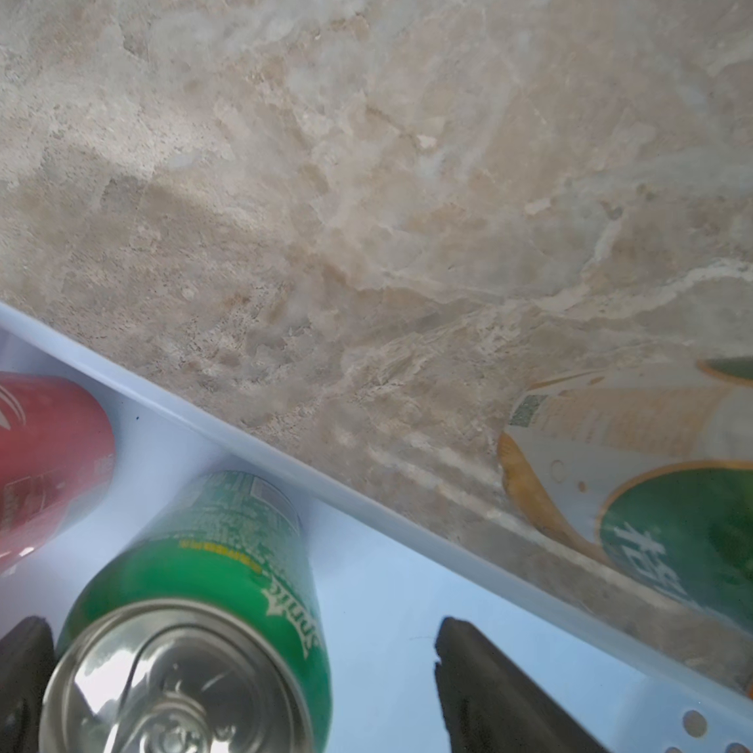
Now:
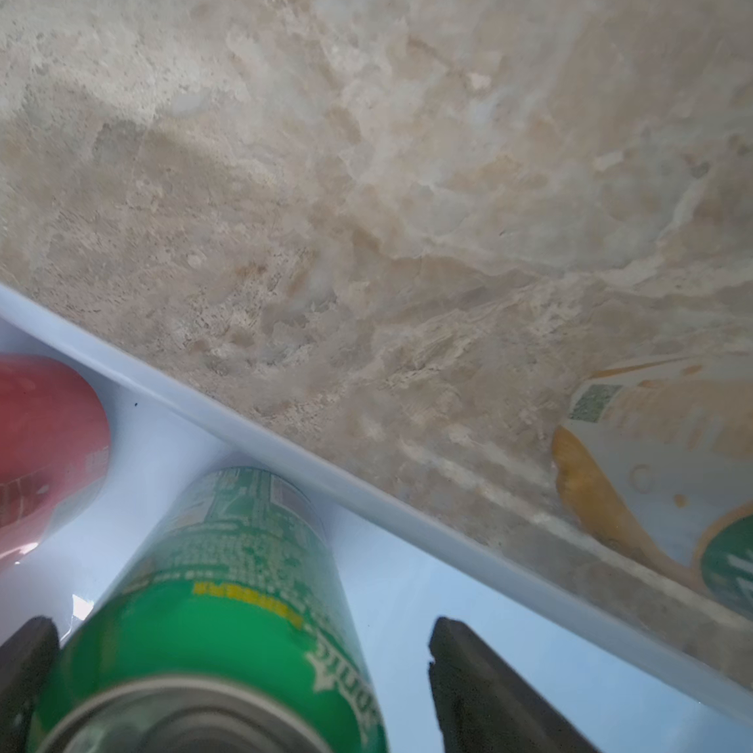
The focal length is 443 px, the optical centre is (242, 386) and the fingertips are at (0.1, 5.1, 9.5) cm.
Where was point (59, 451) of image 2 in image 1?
[73, 455]
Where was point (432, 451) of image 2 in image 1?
[396, 455]
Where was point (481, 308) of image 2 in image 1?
[435, 331]
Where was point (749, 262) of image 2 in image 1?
[660, 289]
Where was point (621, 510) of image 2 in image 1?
[546, 499]
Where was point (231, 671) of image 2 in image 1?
[206, 597]
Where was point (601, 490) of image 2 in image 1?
[532, 484]
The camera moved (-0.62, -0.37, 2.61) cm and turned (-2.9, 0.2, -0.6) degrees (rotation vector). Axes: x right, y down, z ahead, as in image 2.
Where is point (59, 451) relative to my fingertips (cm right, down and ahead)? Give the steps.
In image 1: (73, 455)
Lens distortion: small
With the camera's turn undone = (73, 455) rotated by (2.9, -0.2, 0.6) degrees = (72, 431)
Disparity in y = 431 - 451 = -20 px
Pixels from centre = 431 - 386 = 45 px
Depth = (focal length · move down - pixels from centre · move ahead) / disparity = (443 · (-0.37) - 45 · 2.61) / (-20) = (-163.91 - 117.45) / (-20) = -281.36 / (-20) = 14.1 cm
Right of the camera ≈ -5.8 cm
Down from the camera ≈ 1.9 cm
From the fingertips = (right, down, depth) - fingertips = (-5.8, 1.9, 14.1) - (0.1, 5.1, 9.5) = (-5.9, -3.2, 4.6) cm
Would the fingertips close on that exact spot? no
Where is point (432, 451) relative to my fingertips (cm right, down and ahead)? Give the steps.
In image 1: (396, 455)
Lens distortion: small
With the camera's turn undone = (396, 455) rotated by (2.9, -0.2, 0.6) degrees = (393, 434)
Disparity in x = 393 - 432 = -39 px
Pixels from centre = 393 - 242 = 151 px
Depth = (focal length · move right - pixels from centre · move ahead) / disparity = (443 · (-0.62) - 151 · 2.61) / (-39) = (-274.66 - 394.11) / (-39) = -668.77 / (-39) = 17.1 cm
Right of the camera ≈ 7.4 cm
Down from the camera ≈ 2.3 cm
From the fingertips = (right, down, depth) - fingertips = (7.4, 2.3, 17.1) - (0.1, 5.1, 9.5) = (7.3, -2.8, 7.6) cm
Would the fingertips close on that exact spot? no
